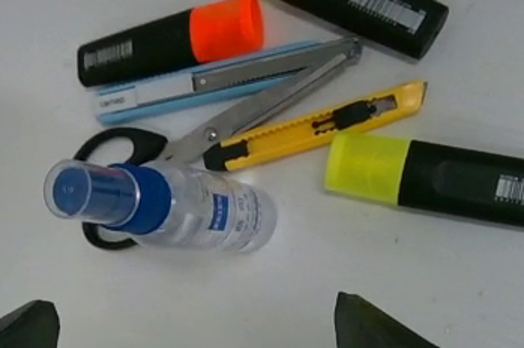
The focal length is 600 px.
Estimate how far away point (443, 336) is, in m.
0.243
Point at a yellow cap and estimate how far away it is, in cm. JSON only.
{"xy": [365, 162], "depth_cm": 24.5}
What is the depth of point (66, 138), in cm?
33.4
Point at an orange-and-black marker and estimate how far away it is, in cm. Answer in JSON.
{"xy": [221, 30], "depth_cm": 27.7}
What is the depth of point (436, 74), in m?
0.249
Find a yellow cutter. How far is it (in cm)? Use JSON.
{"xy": [268, 143], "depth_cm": 27.5}
